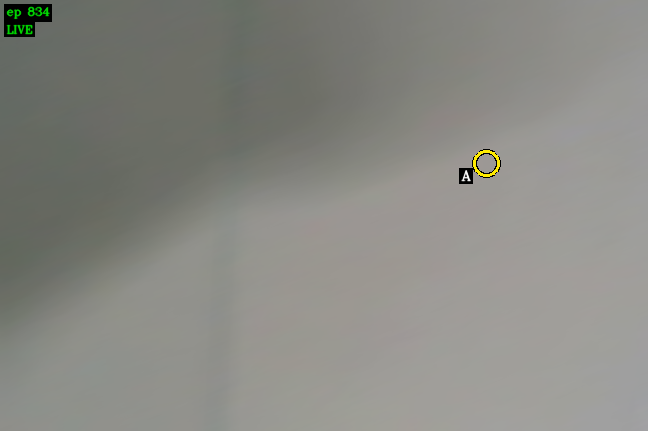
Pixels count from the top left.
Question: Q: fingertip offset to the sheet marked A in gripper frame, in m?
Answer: right: 0.026 / up: 0.016 / forward: 0.040

